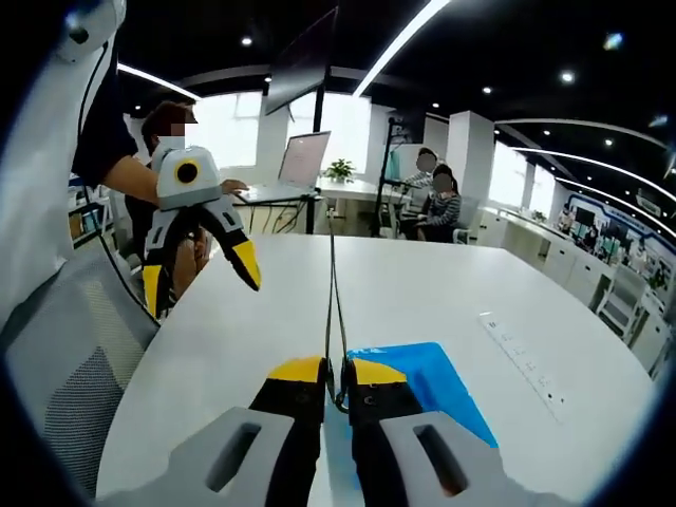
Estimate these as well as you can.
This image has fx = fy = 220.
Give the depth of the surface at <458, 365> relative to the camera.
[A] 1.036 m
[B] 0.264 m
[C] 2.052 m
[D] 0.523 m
[B] 0.264 m
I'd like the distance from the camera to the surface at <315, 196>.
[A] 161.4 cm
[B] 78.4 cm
[B] 78.4 cm
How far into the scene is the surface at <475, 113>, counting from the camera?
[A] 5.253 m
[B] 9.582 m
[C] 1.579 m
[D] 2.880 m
[D] 2.880 m
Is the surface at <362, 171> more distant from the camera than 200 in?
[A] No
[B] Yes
[A] No
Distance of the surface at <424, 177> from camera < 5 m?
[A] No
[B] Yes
[B] Yes
